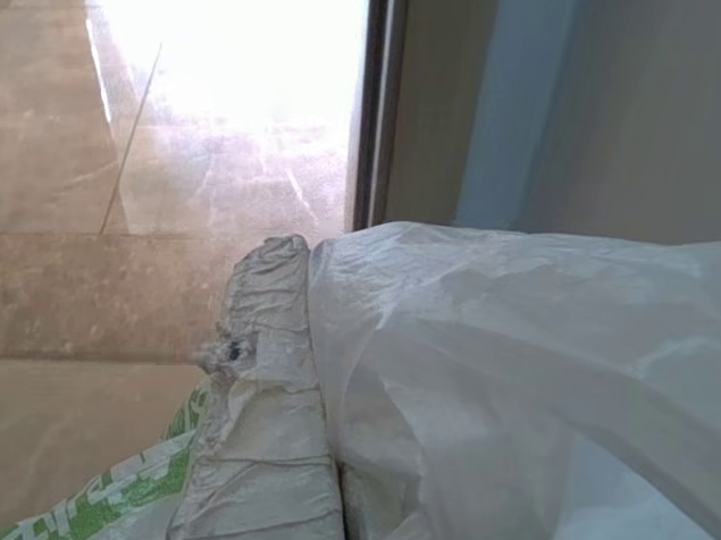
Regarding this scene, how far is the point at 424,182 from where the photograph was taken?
755mm

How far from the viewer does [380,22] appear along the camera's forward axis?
704 mm

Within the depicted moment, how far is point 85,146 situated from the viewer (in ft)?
4.169

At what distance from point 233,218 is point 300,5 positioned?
0.786 meters

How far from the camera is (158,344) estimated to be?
0.951 metres

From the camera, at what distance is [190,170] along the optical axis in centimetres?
123.7

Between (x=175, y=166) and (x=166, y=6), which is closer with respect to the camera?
(x=175, y=166)

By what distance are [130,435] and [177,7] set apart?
118.4 cm

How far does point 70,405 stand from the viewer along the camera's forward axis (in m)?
0.868

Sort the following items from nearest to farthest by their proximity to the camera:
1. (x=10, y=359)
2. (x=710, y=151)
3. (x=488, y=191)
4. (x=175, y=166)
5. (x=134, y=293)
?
(x=710, y=151) < (x=488, y=191) < (x=10, y=359) < (x=134, y=293) < (x=175, y=166)

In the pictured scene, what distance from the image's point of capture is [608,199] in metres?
0.584

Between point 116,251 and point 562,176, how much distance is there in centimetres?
67.5

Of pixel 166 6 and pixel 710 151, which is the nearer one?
pixel 710 151

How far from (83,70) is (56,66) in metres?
0.067

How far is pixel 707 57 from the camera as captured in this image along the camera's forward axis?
0.455 m

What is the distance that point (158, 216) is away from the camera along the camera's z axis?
114.5 cm

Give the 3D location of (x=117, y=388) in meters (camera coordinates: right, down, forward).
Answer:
(-0.309, 0.151, 0.892)

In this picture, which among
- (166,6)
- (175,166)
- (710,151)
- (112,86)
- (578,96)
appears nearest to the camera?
(710,151)

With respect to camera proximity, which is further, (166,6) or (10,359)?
(166,6)

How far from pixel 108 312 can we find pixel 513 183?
22.17 inches

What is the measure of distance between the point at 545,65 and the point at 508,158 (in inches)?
3.88

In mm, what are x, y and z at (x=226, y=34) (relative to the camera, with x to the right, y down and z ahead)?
(-299, -517, 1609)

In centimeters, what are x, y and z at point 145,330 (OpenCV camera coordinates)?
(-29.4, 8.3, 96.6)
